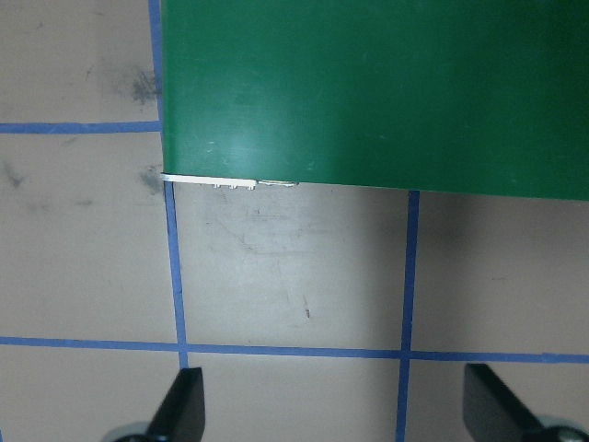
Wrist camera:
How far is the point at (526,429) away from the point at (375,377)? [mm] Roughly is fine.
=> My estimate is 369 mm.
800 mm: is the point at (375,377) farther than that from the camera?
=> no
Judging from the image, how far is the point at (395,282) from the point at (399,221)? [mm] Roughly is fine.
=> It comes to 63 mm.
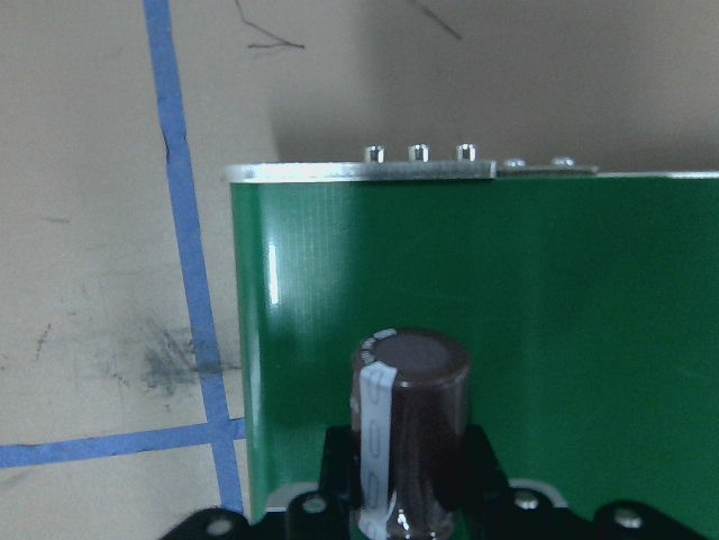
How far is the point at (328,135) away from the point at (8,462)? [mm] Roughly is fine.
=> My estimate is 208 mm.
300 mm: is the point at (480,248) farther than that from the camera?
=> no
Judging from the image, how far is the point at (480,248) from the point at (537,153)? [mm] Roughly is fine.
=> It comes to 90 mm.
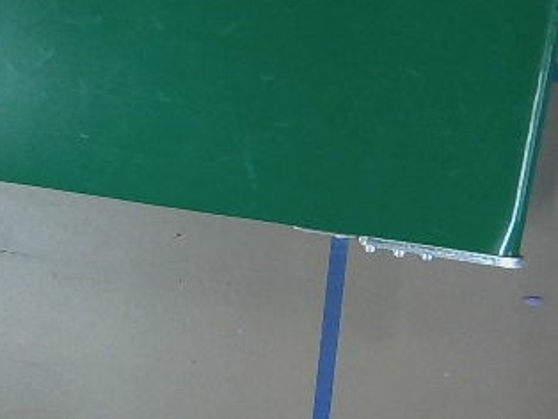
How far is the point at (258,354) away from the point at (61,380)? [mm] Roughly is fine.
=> My estimate is 117 mm.
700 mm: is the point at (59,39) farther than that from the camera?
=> no
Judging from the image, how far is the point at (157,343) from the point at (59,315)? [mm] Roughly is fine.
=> It comes to 59 mm.
